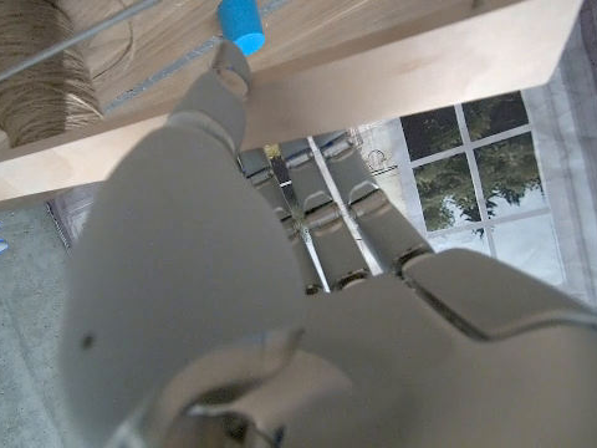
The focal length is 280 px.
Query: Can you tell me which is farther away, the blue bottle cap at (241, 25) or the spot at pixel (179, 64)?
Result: the spot at pixel (179, 64)
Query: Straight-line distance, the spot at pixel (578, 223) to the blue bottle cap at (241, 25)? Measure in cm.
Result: approximately 55.7 centimeters
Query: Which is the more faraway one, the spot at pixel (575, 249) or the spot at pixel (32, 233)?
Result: the spot at pixel (32, 233)
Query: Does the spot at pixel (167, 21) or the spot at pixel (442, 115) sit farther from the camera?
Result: the spot at pixel (442, 115)
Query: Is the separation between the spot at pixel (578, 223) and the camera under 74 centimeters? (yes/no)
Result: yes
